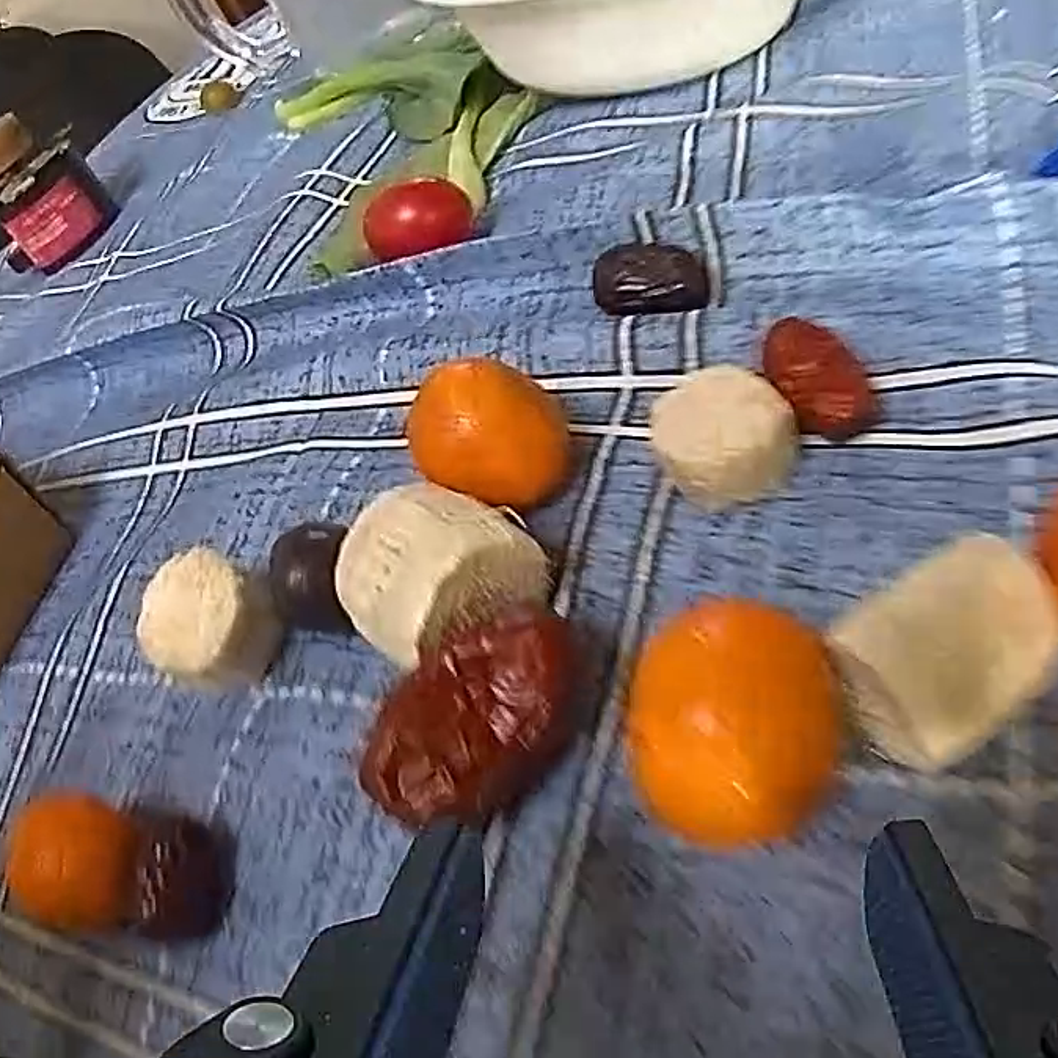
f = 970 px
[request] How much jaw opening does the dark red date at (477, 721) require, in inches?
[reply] 1.1 in
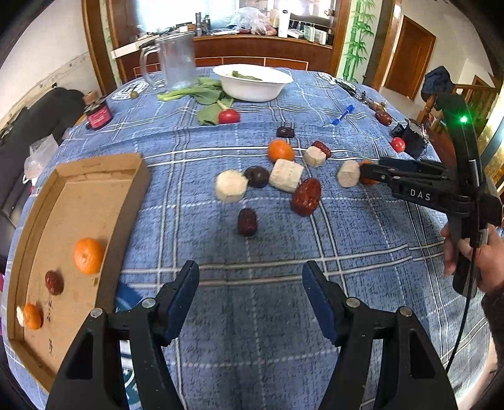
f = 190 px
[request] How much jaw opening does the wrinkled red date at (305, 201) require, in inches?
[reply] 1.1 in
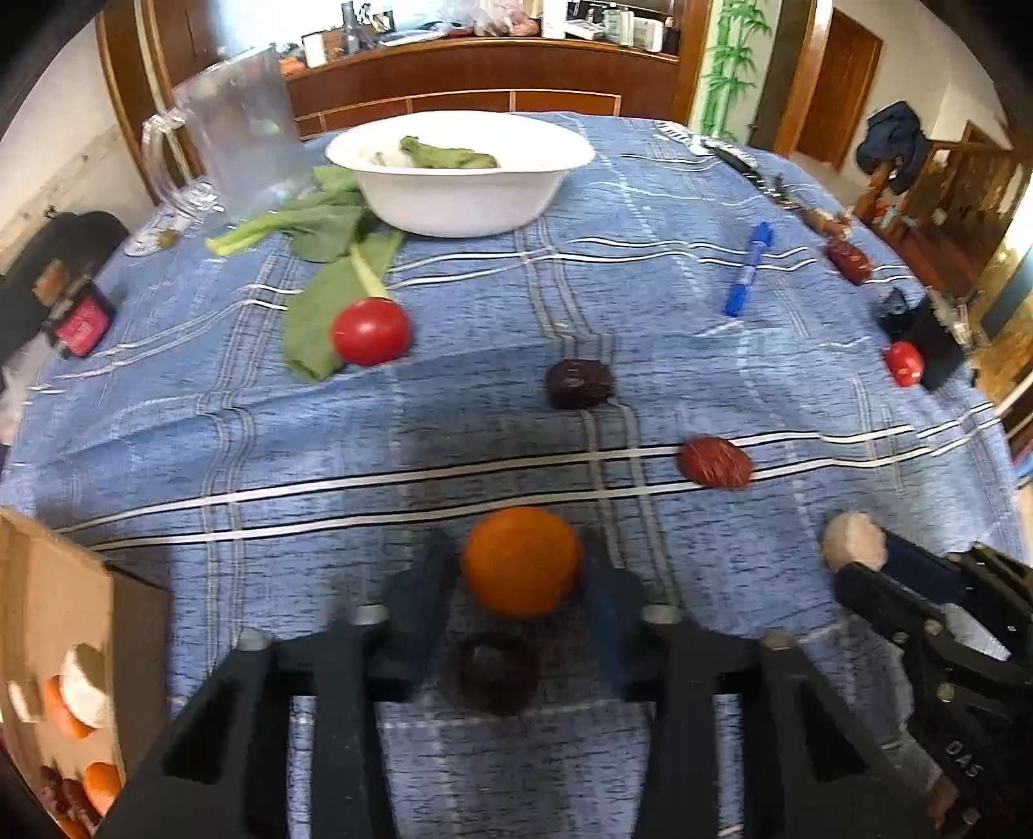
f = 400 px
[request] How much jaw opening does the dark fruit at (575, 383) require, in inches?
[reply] 1.0 in
